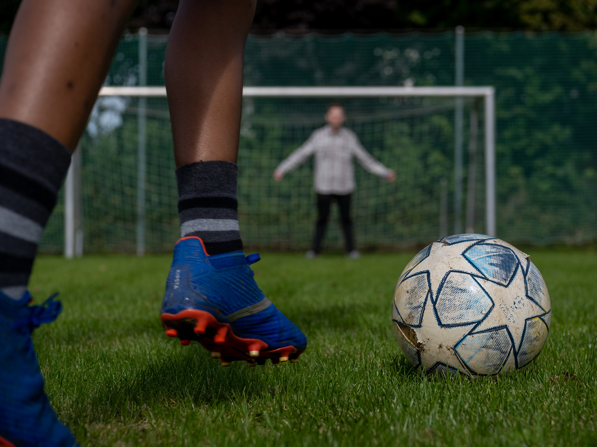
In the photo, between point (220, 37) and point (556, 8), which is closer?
point (220, 37)

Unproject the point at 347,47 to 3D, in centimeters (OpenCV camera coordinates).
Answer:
(84, -301, 879)

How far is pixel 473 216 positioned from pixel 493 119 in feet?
5.33

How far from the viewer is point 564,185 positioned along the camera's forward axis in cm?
865

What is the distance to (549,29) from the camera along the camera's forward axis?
40.7 feet

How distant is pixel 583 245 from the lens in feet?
28.7

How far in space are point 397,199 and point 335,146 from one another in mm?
1692

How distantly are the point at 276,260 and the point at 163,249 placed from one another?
2536 mm

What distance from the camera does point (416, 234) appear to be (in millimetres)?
8489

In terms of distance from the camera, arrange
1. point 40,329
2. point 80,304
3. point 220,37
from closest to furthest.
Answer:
point 220,37 → point 40,329 → point 80,304

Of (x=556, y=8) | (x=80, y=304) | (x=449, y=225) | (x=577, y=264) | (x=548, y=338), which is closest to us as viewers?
(x=548, y=338)

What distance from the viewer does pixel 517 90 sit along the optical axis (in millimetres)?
8777

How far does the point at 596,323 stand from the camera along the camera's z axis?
2541mm

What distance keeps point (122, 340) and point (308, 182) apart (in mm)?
6672

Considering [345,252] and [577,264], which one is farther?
[345,252]

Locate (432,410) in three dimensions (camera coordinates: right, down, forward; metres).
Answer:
(0.33, 0.46, 1.27)

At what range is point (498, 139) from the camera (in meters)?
8.80

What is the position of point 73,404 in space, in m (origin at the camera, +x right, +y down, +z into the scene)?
(-0.59, 0.48, 1.36)

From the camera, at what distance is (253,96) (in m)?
7.55

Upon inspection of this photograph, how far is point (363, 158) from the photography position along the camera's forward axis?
24.7ft

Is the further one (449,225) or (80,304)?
(449,225)

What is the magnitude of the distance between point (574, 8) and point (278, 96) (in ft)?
29.0

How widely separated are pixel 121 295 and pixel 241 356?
2.67 metres
